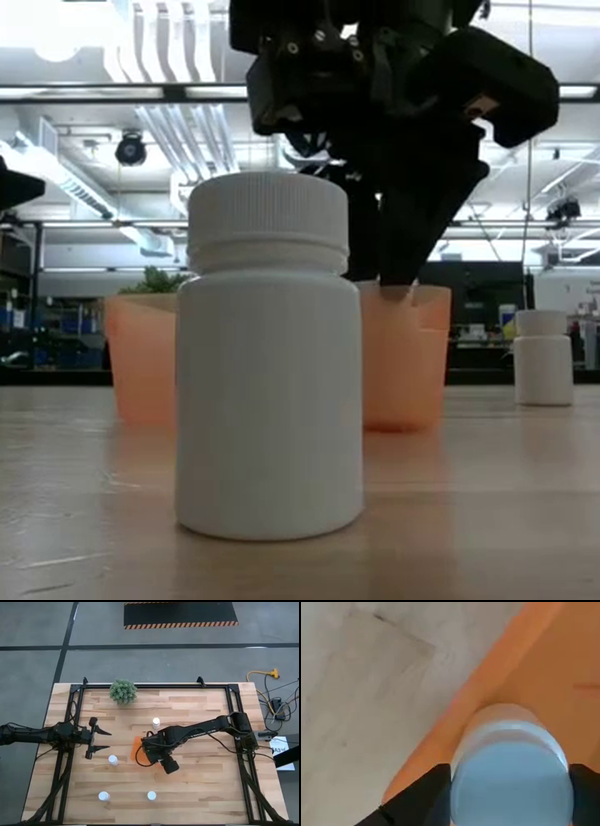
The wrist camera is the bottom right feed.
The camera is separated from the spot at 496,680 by 0.165 m.
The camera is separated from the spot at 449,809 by 0.097 m.
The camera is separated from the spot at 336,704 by 0.178 m.
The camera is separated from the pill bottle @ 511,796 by 0.101 m.
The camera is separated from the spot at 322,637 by 0.175 m.
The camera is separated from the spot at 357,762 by 0.180 m.
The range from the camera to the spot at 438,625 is 0.165 m.
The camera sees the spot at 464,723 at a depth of 0.169 m.
